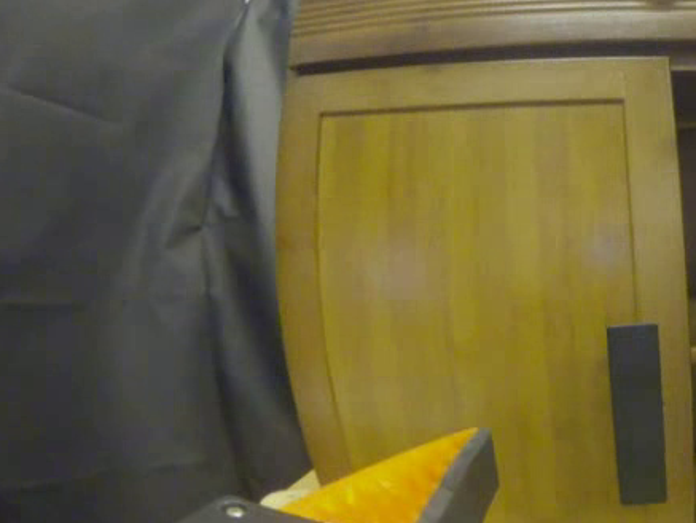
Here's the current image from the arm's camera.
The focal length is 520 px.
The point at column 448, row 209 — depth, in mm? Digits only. 346
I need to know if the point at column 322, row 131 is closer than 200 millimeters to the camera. No
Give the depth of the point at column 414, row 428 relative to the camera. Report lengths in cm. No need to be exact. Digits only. 36
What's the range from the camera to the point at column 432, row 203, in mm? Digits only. 351
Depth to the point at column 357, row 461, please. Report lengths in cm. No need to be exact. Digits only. 39
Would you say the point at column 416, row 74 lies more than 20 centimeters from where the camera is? Yes
